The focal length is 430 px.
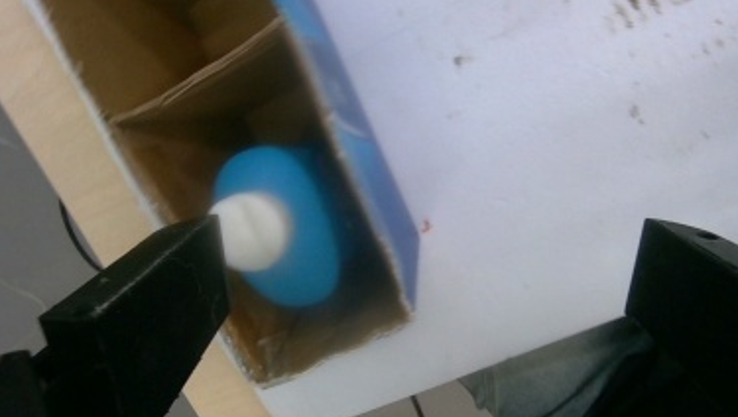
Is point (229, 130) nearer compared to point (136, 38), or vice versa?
point (136, 38)

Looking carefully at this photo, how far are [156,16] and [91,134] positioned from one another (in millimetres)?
147

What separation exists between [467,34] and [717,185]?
234mm

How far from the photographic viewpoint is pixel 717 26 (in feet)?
1.016

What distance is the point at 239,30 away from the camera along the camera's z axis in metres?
0.349

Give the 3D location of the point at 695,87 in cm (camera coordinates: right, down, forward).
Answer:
(25.1, -9.3, 31.9)

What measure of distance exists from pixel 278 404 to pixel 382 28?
353 mm

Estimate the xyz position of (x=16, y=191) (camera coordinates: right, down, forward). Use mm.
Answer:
(-875, -41, 1088)

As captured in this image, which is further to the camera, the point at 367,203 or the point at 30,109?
the point at 30,109

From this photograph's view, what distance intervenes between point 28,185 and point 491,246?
1.188 metres

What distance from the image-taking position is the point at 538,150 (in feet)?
1.119

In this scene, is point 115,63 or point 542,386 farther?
point 542,386

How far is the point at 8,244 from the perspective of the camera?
1121mm

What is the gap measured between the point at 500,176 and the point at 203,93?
231 millimetres

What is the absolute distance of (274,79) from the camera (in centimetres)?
28.9

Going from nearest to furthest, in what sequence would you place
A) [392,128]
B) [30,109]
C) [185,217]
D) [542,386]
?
[185,217]
[392,128]
[30,109]
[542,386]

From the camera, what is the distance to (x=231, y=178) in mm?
200

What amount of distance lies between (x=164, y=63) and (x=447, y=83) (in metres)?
0.203

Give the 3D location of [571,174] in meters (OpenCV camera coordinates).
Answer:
(0.165, -0.028, 0.342)

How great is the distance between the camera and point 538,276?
360mm

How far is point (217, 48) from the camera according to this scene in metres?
0.352

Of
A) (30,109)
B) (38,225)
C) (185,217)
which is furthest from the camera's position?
(38,225)

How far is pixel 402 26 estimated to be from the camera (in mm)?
336
